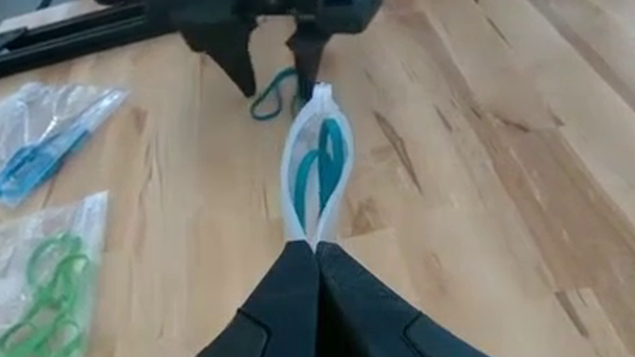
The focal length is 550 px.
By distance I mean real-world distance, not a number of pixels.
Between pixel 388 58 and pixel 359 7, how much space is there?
0.116 metres

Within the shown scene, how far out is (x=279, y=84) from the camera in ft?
1.629

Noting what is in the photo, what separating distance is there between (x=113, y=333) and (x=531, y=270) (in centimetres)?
24.5

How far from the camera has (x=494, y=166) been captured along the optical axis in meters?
0.375

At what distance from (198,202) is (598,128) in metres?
0.278

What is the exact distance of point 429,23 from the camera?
0.523 m

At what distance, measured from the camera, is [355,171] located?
39.6cm

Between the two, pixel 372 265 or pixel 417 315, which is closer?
pixel 417 315

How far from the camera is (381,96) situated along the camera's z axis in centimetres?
45.5

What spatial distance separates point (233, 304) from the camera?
0.330 m

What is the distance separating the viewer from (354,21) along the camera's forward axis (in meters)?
0.381

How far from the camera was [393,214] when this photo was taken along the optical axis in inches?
14.17

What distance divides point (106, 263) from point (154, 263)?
0.122 ft

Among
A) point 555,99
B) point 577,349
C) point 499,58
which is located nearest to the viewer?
point 577,349

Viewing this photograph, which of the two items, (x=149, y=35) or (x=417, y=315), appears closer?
(x=417, y=315)

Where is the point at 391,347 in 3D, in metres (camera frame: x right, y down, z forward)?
(0.009, 0.020, 0.066)

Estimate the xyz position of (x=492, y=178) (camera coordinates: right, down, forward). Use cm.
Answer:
(11.1, 0.0, 36.7)

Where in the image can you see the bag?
(316, 171)
